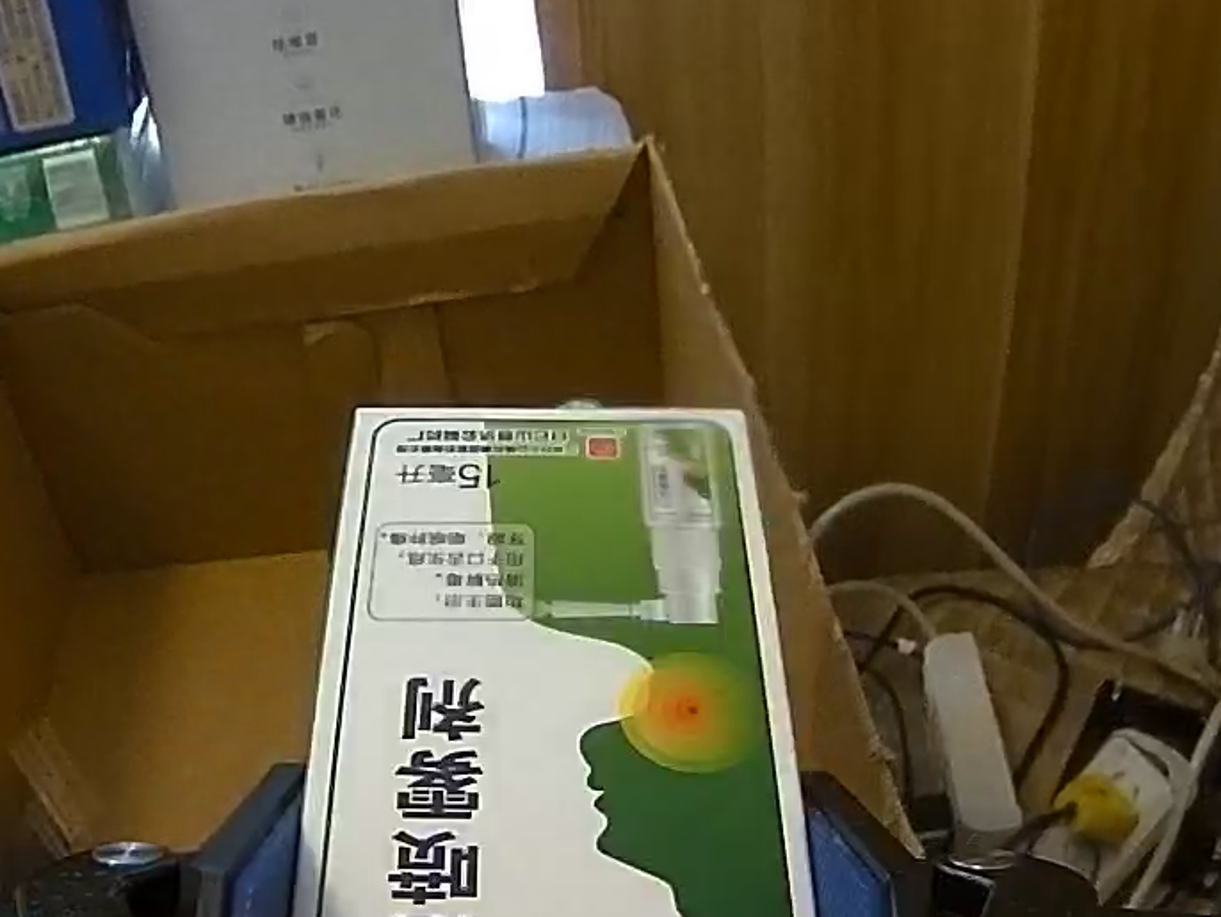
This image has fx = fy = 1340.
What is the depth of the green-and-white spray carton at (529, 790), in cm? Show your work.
Physical size ≈ 4.8 cm
Edge pixels: (308, 779), (804, 805)
Size in pixels = √((804 − 308)² + (805 − 779)²) = 497 px
Depth = focal length × physical size ÷ size in pixels = 1340 × 4.8 ÷ 497 = 12.9 cm
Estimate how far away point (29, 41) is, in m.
0.480
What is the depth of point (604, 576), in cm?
14.5
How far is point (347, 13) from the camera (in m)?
0.502
